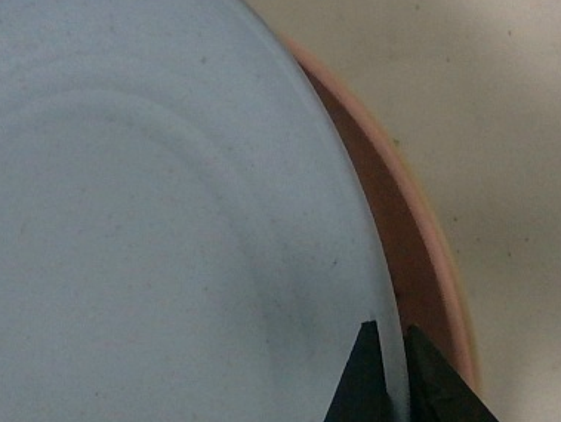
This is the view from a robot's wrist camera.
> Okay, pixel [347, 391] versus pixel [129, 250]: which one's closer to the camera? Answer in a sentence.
Out of pixel [347, 391] and pixel [129, 250], closest to the camera is pixel [347, 391].
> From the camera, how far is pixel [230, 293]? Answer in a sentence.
Looking through the camera, pixel [230, 293] is about 131mm away.
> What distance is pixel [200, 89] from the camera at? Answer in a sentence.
Pixel [200, 89] is at a depth of 135mm.
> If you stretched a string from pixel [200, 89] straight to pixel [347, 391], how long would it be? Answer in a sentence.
The distance of pixel [200, 89] from pixel [347, 391] is about 79mm.
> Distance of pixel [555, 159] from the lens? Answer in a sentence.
In camera coordinates, pixel [555, 159] has a depth of 151mm.
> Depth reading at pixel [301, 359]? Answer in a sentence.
Measured from the camera, pixel [301, 359] is 121mm away.
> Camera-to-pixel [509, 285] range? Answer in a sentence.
In this image, the depth of pixel [509, 285] is roughly 152mm.
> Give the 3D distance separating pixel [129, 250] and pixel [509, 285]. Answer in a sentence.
A string stretched from pixel [129, 250] to pixel [509, 285] would measure 98mm.
